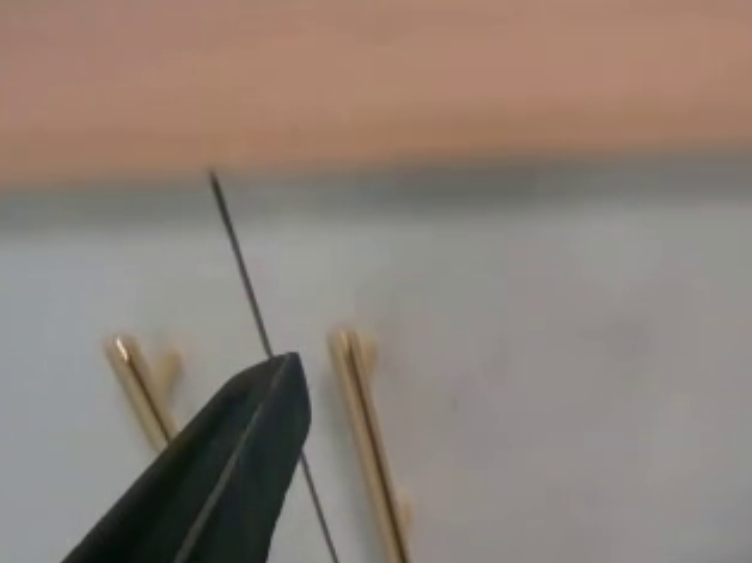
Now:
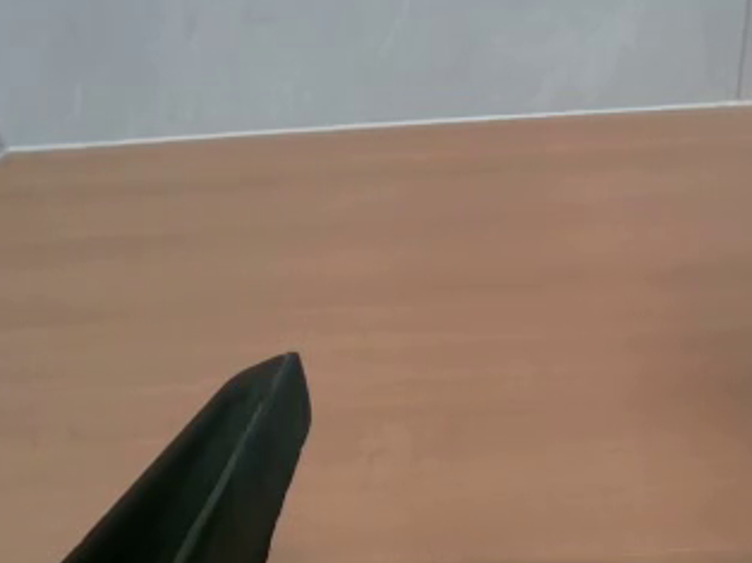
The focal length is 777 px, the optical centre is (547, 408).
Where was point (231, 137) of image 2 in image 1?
out of view
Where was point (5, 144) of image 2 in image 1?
out of view
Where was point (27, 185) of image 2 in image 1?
out of view
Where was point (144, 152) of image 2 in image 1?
out of view
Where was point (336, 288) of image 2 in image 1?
out of view
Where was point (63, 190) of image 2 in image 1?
out of view
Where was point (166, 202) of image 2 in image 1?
out of view
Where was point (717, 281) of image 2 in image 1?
out of view
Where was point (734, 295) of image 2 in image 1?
out of view
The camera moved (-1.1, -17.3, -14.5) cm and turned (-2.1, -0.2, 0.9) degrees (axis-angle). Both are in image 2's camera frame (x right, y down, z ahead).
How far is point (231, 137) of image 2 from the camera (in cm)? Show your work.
Match in image 1: out of view, so can't triangulate
Estimated depth ≈ 77.5 cm
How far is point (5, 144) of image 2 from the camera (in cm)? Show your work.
Match in image 1: out of view, so can't triangulate
Estimated depth ≈ 78.2 cm
